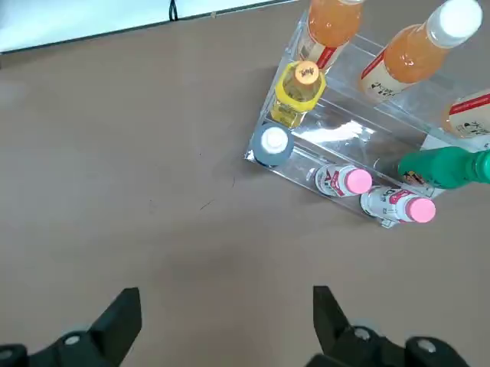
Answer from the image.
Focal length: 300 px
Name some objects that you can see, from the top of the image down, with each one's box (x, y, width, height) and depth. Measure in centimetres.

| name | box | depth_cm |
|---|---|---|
| yellow bottle | [359, 0, 123, 102] | 31.2 |
| clear plastic tray | [257, 14, 233, 202] | 59.4 |
| yellow bottle | [270, 61, 56, 67] | 35.2 |
| green bottle | [397, 147, 93, 42] | 42.3 |
| white bottle pink cap | [345, 169, 27, 25] | 45.6 |
| white bottle pink cap | [406, 197, 30, 26] | 45.5 |

